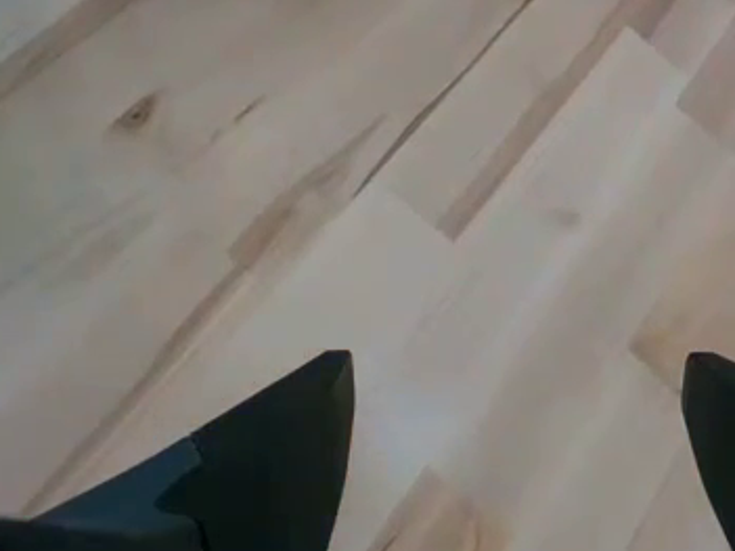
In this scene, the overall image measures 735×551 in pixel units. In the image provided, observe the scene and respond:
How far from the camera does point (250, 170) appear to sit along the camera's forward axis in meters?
0.290

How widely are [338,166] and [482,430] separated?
0.420 feet

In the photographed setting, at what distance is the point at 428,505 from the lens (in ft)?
0.895

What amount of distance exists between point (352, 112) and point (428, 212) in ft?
0.182

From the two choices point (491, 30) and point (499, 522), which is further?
point (491, 30)

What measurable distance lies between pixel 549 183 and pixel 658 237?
0.199 feet

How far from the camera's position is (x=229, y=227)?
28.5cm

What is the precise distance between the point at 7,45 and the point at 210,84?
7.7 cm

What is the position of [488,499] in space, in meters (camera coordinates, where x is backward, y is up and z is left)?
(-0.277, -0.092, -0.051)

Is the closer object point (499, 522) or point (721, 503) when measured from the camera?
point (721, 503)

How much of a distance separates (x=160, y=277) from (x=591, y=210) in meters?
0.191

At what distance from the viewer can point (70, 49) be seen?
0.950ft

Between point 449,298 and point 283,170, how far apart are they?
8.8cm

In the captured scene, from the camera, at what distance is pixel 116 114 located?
0.942 ft

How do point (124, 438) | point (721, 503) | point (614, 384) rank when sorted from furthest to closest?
point (614, 384) > point (124, 438) > point (721, 503)

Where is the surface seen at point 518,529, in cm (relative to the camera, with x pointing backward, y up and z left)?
(-27.6, -10.5, -6.3)

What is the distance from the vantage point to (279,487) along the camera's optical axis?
76 mm

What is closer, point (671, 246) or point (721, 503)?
point (721, 503)

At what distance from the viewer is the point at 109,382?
0.878 feet

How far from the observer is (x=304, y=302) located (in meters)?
0.282

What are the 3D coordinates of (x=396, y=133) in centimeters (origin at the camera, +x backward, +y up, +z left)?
(-30.3, 6.4, -1.4)

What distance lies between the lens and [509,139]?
310mm

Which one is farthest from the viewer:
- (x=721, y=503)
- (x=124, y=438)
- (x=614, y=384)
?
(x=614, y=384)
